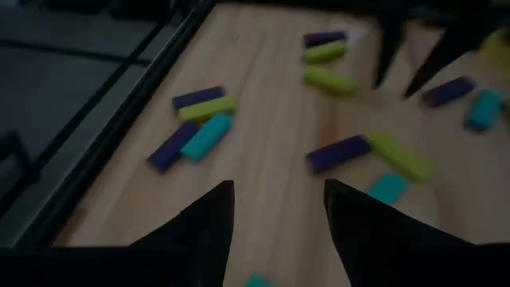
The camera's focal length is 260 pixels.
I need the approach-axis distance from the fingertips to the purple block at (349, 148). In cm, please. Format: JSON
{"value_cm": 19.2}
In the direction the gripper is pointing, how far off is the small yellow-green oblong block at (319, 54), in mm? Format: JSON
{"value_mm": 351}
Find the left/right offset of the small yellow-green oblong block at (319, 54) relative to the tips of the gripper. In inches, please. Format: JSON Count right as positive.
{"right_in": 3.6}
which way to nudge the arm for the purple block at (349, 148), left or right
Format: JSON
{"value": "right"}
